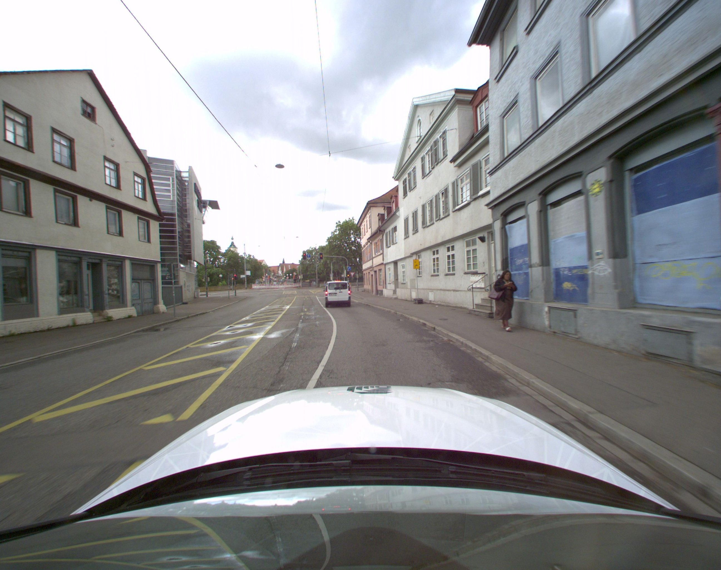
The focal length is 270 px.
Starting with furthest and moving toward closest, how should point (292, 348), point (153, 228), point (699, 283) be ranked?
point (153, 228) → point (292, 348) → point (699, 283)

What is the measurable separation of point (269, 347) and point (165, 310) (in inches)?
672

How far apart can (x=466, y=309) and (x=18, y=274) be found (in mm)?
19037

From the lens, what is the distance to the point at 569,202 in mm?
5873

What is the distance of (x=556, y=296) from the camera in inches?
253

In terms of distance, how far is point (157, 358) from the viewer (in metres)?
6.30

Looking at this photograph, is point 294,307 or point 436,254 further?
point 294,307

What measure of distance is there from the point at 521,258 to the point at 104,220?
20.2 meters

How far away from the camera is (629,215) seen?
463 centimetres

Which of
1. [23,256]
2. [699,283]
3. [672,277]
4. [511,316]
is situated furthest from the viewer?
[23,256]

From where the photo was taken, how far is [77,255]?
13.2 metres

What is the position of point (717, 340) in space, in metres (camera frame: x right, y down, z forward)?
(4.21, 0.67, 3.23)

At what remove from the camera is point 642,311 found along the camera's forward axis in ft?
13.8

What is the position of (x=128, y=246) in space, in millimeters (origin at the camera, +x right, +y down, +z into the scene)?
(-14408, -2210, 16406)

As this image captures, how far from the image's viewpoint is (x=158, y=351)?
22.6 ft

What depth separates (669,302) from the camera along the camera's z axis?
4066mm

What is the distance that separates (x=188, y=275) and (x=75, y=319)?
22.7 meters

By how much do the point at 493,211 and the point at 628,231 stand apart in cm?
461

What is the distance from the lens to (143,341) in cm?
870

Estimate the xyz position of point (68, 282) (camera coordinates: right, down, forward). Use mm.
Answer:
(-14168, -34, 12883)

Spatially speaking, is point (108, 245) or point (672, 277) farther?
point (108, 245)

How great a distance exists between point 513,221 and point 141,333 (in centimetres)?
1440

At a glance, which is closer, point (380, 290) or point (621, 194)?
point (621, 194)
